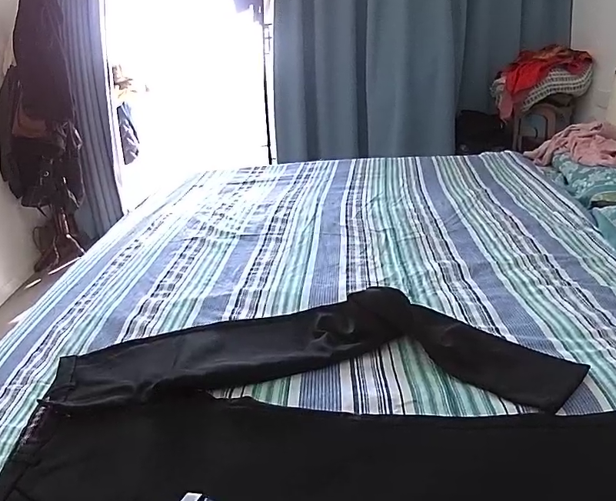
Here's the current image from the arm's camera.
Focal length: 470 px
For the surface at column 372, row 283 versus the surface at column 18, row 284, the deeper object is the surface at column 18, row 284.
In the real scene, the surface at column 181, row 42 and the surface at column 18, row 284 are separated by 205.4 cm, point to point.
The additional distance from the camera to the surface at column 181, row 42, beyond the surface at column 550, row 61, is 118.2 cm.
The surface at column 170, row 487 has a depth from the camera of 44.6 cm.
The distance from the camera to the surface at column 320, row 232 exceeds that to the surface at column 55, row 414 by 59.5 cm.
The distance from the surface at column 320, row 232 to the surface at column 550, row 61 is 185.5 cm.
